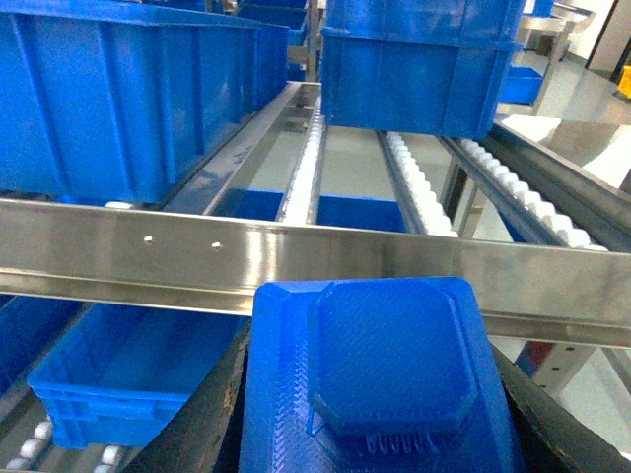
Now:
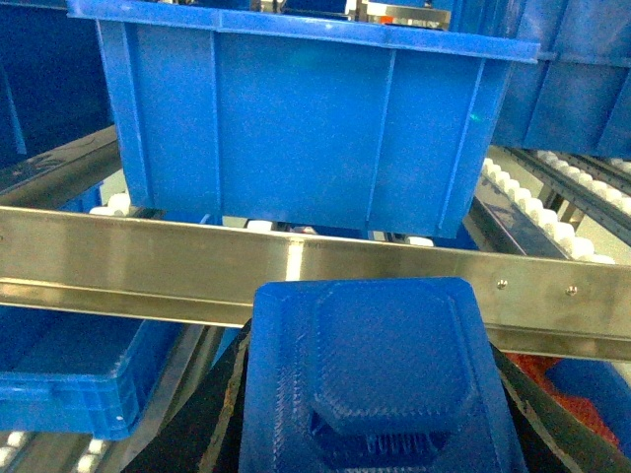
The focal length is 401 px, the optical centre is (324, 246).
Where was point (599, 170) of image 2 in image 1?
[453, 151]
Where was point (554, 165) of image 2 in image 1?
[392, 144]
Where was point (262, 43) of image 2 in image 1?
out of view
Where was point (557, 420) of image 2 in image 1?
on the gripper
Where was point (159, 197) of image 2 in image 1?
out of view
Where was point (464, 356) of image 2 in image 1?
on the gripper
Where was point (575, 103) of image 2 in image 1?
[414, 83]
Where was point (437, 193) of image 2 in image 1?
[115, 156]
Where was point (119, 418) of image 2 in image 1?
out of view
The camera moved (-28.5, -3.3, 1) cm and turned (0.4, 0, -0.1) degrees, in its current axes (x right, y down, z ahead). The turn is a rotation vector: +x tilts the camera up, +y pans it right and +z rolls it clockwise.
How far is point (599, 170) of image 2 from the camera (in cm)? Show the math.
Match in image 1: (453, 151)
Lens distortion: small
Without the rotation = (453, 151) rotated by (-0.4, 0, 0.1) degrees = (453, 154)
Disparity in x = 453 - 599 = -146 px
Pixels from centre = 453 - 324 = 129 px
Depth = (focal length × move right - pixels from centre × move ahead) / disparity = (401 × (-28.5) - 129 × 1) / (-146) = (-11428.5 - 129) / (-146) = -11557.5 / (-146) = 79.2 cm
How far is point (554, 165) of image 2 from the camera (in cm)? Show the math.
Match in image 1: (392, 144)
Lens distortion: small
Without the rotation = (392, 144) rotated by (-0.4, 0, 0.1) degrees = (392, 147)
Disparity in x = 392 - 554 = -162 px
Pixels from centre = 392 - 324 = 68 px
Depth = (focal length × move right - pixels from centre × move ahead) / disparity = (401 × (-28.5) - 68 × 1) / (-162) = (-11428.5 - 68) / (-162) = -11496.5 / (-162) = 71.0 cm
